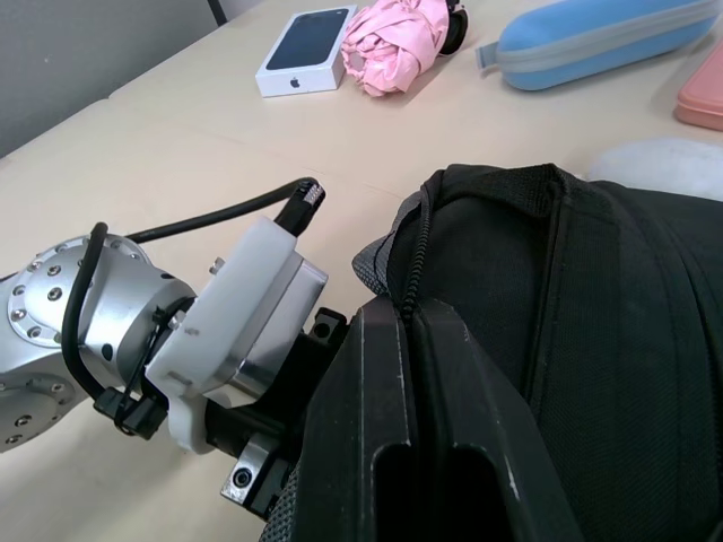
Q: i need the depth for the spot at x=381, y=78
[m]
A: Looking through the camera, the spot at x=381, y=78 is about 0.443 m away.
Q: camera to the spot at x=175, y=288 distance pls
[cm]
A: Measured from the camera, the spot at x=175, y=288 is 17.7 cm away.
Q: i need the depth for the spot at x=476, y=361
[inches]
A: The camera is separated from the spot at x=476, y=361 by 2.7 in.
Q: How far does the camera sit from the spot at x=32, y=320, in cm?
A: The range from the camera to the spot at x=32, y=320 is 16.7 cm.
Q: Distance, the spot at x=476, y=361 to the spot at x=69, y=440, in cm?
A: From the spot at x=476, y=361 to the spot at x=69, y=440 it is 28.4 cm.
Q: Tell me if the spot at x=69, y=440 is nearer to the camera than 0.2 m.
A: nope
